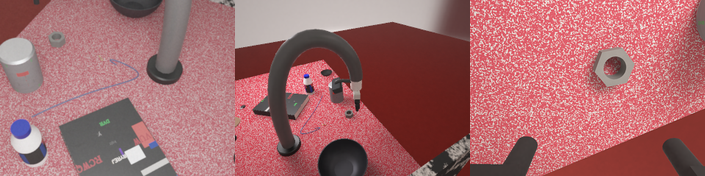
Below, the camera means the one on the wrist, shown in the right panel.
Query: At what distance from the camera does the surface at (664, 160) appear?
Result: 131.9 centimeters
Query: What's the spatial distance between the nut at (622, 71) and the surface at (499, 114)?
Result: 15.5 centimeters
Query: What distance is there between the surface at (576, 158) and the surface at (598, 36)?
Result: 16.3 centimeters
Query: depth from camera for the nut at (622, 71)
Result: 20.1 centimeters
